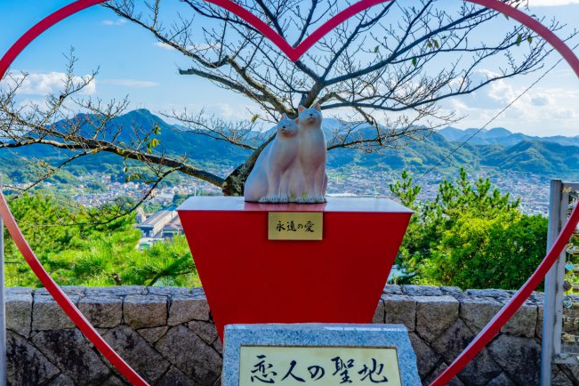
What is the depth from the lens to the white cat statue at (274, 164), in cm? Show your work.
Edges: (284, 115), (267, 202)
True size across the view ≈ 40.0 cm
Size in the image = √((284 - 267)² + (202 - 115)²) = 89 px
Focal length ≈ 610 px
Distance from the camera = focal length · true size / size in the image = 610 · 40.0 / 89 = 274.2 cm
